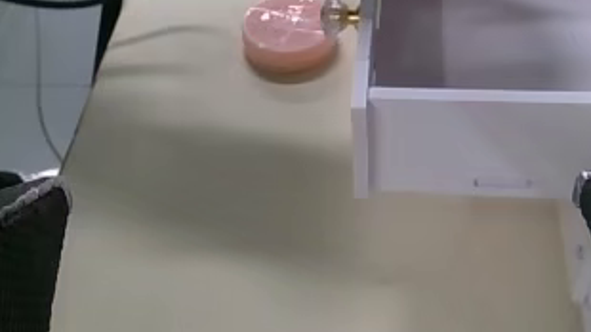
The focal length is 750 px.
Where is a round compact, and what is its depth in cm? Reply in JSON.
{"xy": [286, 42], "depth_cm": 40.5}
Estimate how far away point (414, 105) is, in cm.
23.1
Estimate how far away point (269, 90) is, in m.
0.392
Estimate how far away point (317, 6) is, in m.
0.428
